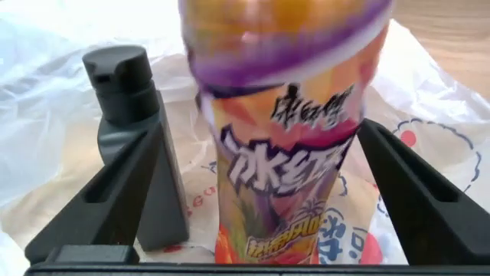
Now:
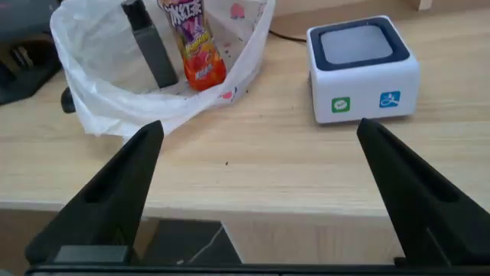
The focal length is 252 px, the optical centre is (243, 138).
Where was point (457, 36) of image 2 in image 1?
out of view
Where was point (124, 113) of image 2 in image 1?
out of view
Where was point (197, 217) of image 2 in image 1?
out of view
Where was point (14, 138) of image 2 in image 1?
out of view
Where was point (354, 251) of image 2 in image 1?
out of view
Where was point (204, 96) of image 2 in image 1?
out of view
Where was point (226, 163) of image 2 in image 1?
out of view
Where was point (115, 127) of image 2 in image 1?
out of view
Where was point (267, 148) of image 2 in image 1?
out of view
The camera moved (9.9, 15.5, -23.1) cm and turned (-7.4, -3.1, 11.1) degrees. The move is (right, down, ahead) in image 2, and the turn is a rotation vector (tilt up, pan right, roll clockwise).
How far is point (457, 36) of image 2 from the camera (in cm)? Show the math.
In image 1: out of view, so can't triangulate
Estimated depth ~ 35.2 cm
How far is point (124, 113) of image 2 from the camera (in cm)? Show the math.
In image 1: out of view, so can't triangulate
Estimated depth ~ 31.3 cm
